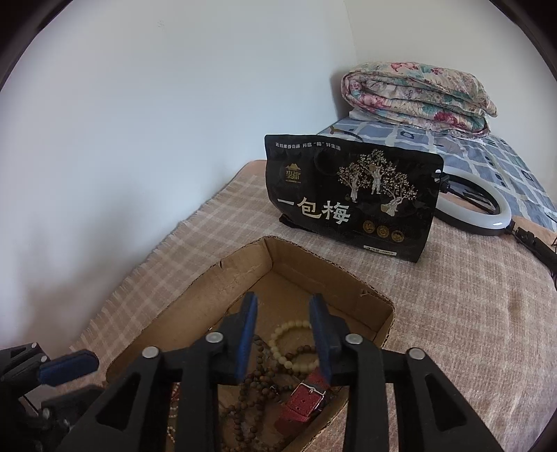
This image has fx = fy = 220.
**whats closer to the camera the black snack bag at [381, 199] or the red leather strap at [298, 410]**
red leather strap

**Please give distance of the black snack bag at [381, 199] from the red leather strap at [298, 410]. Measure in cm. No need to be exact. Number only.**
23

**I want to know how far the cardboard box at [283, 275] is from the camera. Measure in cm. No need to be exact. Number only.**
26

